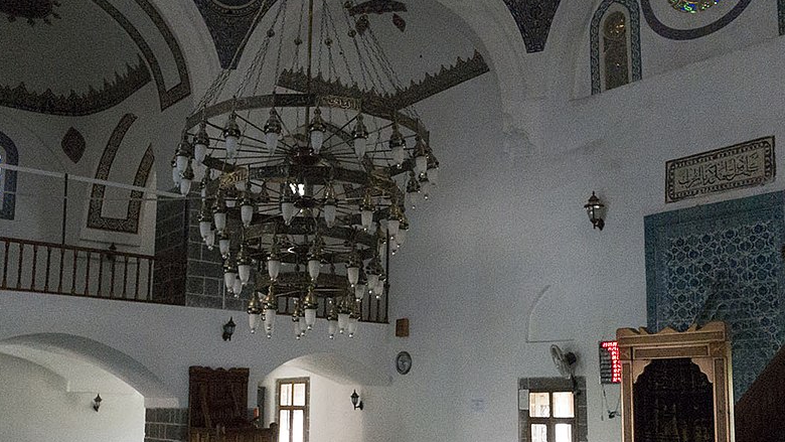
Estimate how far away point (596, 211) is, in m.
7.703
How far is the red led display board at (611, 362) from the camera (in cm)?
750.8
